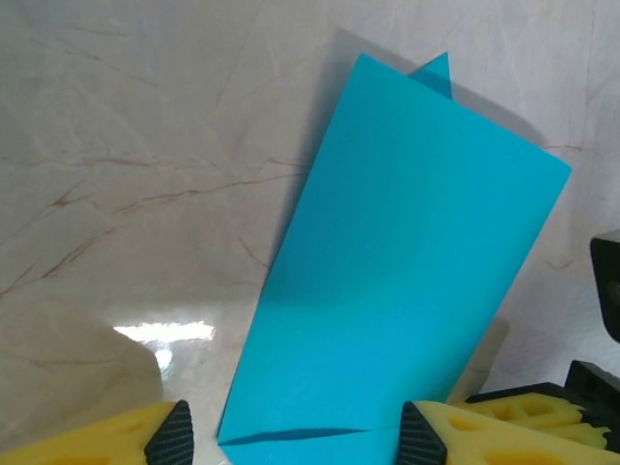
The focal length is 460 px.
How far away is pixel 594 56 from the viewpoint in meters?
0.157

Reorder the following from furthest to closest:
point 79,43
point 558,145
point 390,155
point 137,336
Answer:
1. point 558,145
2. point 390,155
3. point 137,336
4. point 79,43

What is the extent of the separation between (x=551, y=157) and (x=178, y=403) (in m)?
0.140

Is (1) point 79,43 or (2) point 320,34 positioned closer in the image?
(1) point 79,43

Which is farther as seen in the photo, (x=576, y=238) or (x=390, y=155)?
(x=576, y=238)

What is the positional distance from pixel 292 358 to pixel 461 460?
5.7cm

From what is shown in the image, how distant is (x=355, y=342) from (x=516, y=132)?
0.264ft

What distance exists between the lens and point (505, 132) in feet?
0.444

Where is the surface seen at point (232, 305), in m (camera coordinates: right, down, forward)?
(-0.017, 0.016, 0.099)

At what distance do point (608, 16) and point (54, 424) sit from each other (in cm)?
19.2

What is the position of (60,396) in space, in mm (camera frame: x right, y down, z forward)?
(-46, 30, 81)

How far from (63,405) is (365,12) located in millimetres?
97

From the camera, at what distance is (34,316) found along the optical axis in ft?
0.243

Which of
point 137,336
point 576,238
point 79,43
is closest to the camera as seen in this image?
point 79,43

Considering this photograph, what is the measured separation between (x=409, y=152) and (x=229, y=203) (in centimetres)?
4.9

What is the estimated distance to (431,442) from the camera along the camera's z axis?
0.243 feet

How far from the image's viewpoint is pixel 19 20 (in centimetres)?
6.1

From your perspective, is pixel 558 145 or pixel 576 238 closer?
pixel 558 145

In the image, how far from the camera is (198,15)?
76 mm

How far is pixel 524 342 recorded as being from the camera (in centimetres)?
20.2

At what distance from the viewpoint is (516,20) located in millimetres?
126

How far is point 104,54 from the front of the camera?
0.226ft

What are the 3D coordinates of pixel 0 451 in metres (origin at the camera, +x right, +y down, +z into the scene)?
(-0.055, 0.039, 0.077)
